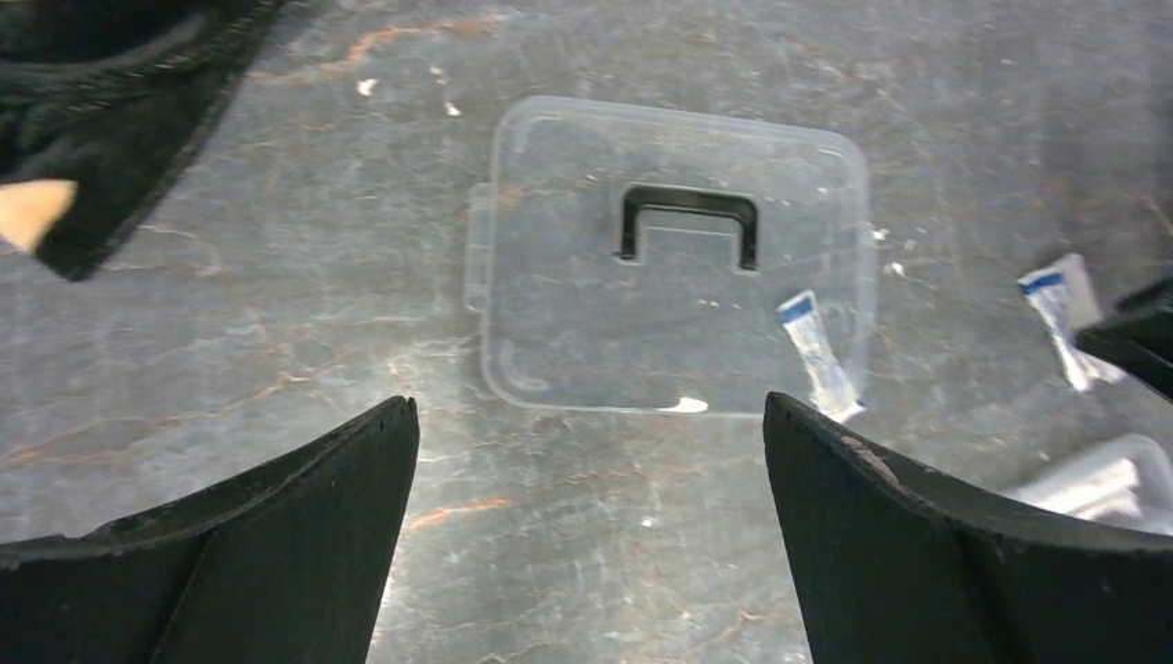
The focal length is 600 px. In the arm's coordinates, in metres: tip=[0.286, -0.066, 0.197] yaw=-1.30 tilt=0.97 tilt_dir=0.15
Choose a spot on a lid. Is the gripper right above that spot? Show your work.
Lid: at (666, 222)
Spot straight below the gripper: (533, 393)
Gap right in the picture ≈ 0.075 m
Gap up in the picture ≈ 0.098 m
Picture right, in the arm's axes = (cos(yaw), sin(yaw)) = (cos(-1.30), sin(-1.30)) = (0.267, -0.964)
Picture up, in the arm's axes = (-sin(yaw), cos(yaw)) = (0.964, 0.267)
Move = gap right × picture right + gap up × picture up = 0.075 × (0.267, -0.964) + 0.098 × (0.964, 0.267) = (0.114, -0.046) m
Target = tip + move = (0.286, -0.066) + (0.114, -0.046) = (0.400, -0.112) m
Distance to move = √(0.114² + (-0.046)²) = 0.123 m
Lined up (within 0.02 m)? 0.123 ≥ 0.02, so no
